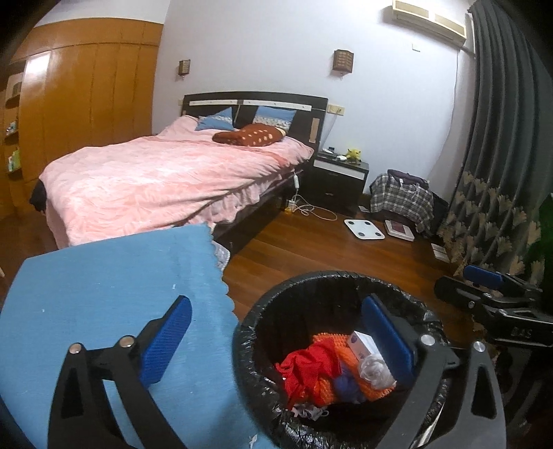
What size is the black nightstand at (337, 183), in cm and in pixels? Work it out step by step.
Real span ≈ 50.1 cm
Edge pixels: (306, 174), (362, 191)
Span in pixels = √((362 − 306)² + (191 − 174)²) = 59 px
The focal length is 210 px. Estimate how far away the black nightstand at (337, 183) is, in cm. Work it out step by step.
Distance = focal length × real span / span in pixels = 210 × 50.1 / 59 = 178.3 cm
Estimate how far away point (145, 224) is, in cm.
57.1
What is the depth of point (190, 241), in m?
0.442
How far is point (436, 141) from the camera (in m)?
1.441
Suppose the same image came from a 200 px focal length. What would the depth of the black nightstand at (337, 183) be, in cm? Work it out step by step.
Distance = focal length × real span / span in pixels = 200 × 50.1 / 59 = 169.8 cm
